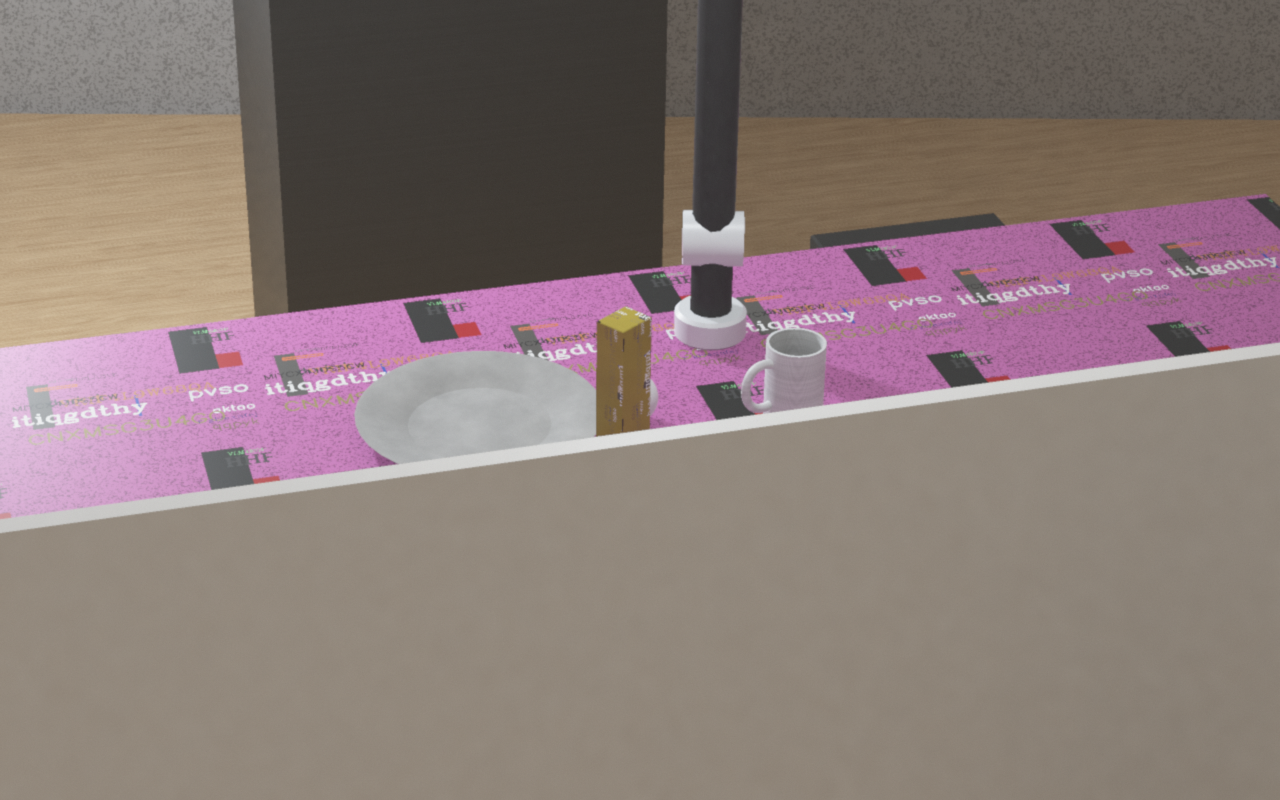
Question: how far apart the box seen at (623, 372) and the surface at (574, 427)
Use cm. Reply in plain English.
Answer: Looks like 17 cm.

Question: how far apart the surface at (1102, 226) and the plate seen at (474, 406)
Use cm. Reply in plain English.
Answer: Looks like 89 cm.

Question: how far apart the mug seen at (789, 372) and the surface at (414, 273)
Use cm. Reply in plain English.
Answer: Looks like 150 cm.

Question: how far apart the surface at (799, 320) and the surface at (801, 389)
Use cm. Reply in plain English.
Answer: Looks like 25 cm.

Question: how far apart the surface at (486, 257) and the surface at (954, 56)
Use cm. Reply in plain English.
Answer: Looks like 181 cm.

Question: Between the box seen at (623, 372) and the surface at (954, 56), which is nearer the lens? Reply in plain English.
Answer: The box seen at (623, 372) is the nearer one.

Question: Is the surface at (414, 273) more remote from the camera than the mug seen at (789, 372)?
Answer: Yes.

